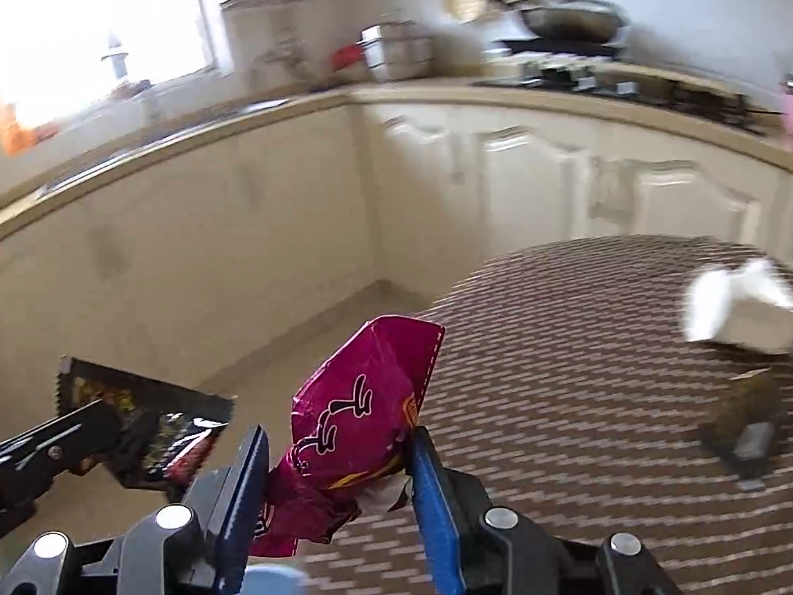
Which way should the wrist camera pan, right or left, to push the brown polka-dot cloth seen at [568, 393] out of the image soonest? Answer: Left
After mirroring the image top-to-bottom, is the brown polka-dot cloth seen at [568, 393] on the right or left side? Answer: Right
